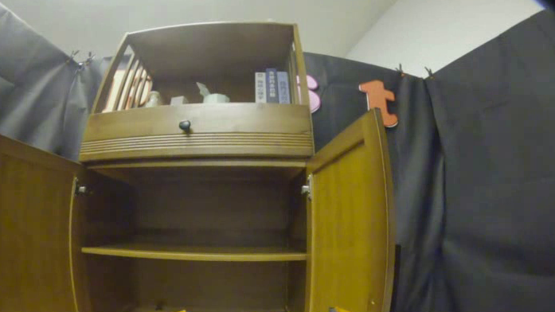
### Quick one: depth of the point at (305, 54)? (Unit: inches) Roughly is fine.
Estimated at 51 in.

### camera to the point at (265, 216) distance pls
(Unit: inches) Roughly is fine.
It's 33 in away.

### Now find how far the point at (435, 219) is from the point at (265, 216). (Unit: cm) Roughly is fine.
Roughly 78 cm.

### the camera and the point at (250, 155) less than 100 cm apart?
Yes.

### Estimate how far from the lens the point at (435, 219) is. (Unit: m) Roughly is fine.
0.97 m or so.

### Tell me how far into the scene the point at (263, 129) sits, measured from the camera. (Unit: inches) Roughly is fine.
Around 23 in.

